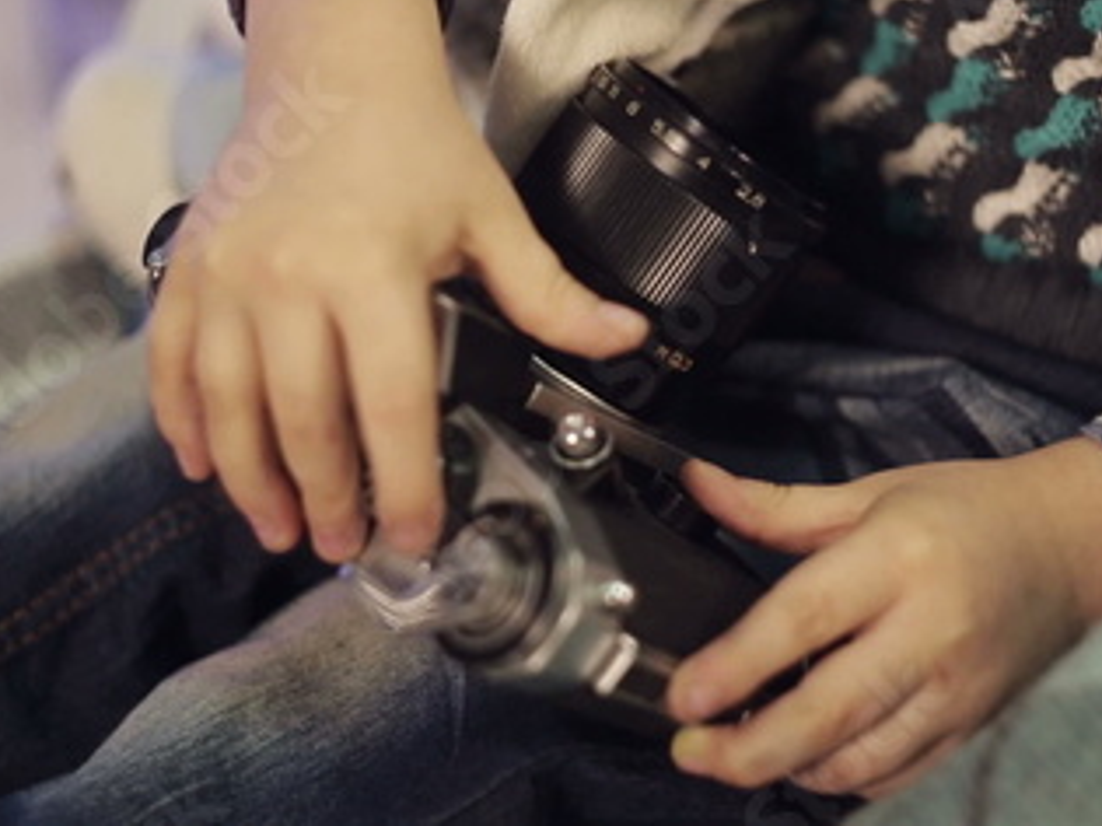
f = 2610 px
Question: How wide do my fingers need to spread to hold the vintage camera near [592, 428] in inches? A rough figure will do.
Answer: Just about 4 in.

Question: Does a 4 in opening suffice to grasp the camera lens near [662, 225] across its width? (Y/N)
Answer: Y

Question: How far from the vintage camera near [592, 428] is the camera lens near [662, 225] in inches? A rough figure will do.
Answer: About 2 in apart.

